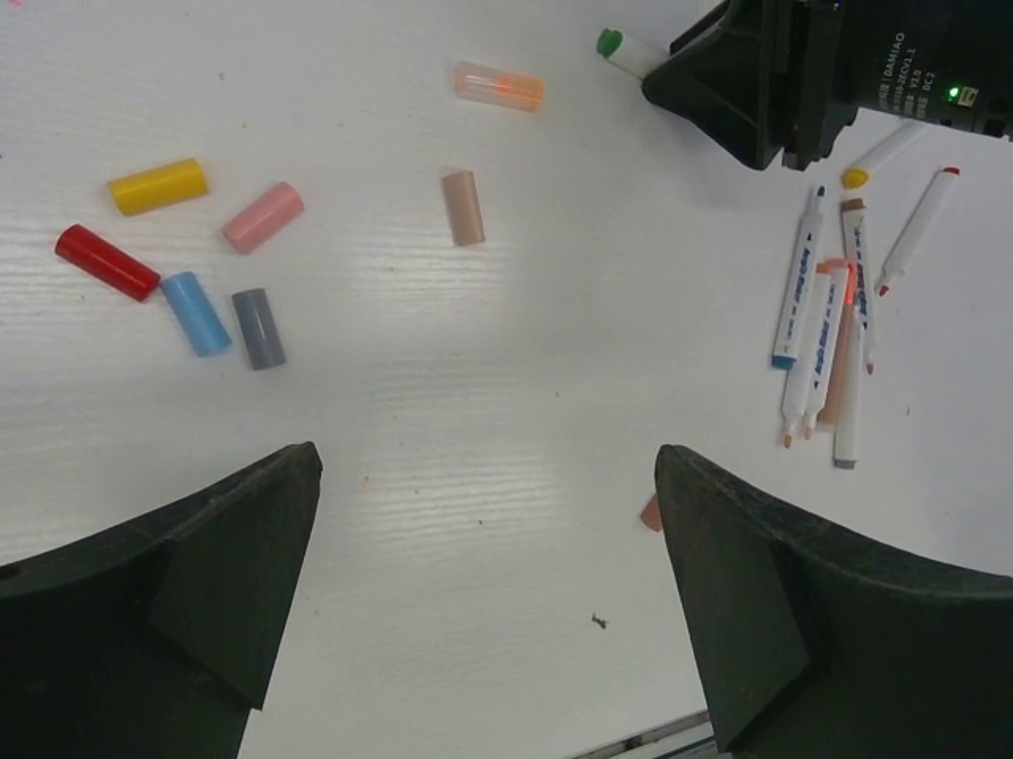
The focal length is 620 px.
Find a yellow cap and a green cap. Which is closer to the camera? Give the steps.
Yellow cap: at (174, 182), depth ≈ 21.7 cm
Green cap: at (610, 40), depth ≈ 29.2 cm
Depths: 21.7 < 29.2
Closer to the camera: yellow cap
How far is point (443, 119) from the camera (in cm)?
26.7
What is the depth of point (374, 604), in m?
0.271
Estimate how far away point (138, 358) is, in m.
0.224
